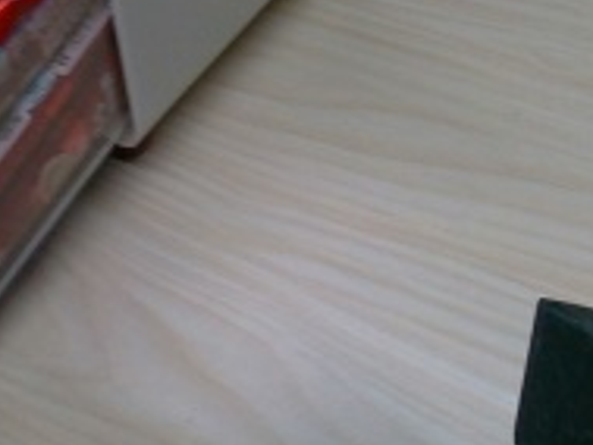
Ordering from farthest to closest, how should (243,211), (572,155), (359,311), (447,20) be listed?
(447,20)
(572,155)
(243,211)
(359,311)

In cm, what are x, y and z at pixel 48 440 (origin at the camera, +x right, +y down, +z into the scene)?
(-6.4, 5.6, 16.4)

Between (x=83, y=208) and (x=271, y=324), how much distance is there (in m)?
0.073

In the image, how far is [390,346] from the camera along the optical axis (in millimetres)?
189

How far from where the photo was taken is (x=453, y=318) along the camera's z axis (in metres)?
0.196

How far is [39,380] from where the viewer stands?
0.174 metres

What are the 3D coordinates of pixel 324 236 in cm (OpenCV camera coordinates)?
(0.8, 0.5, 21.2)

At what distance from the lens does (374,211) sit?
0.219m

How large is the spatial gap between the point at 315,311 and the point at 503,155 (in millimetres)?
88

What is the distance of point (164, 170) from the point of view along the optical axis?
0.740ft

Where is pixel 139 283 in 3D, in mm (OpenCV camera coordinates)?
(-46, 18, 196)

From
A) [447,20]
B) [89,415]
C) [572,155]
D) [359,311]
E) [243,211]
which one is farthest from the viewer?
[447,20]

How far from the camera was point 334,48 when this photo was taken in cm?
26.9

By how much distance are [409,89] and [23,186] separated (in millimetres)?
145

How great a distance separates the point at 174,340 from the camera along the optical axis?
0.186 meters

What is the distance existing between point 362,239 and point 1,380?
11.3 centimetres

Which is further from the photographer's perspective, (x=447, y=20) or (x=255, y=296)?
(x=447, y=20)

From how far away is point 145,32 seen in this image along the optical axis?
189 millimetres

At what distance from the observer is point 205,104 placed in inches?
9.69

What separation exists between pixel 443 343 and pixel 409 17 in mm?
145

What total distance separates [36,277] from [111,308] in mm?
27

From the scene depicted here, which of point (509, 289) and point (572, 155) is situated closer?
point (509, 289)

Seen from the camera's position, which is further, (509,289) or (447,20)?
(447,20)
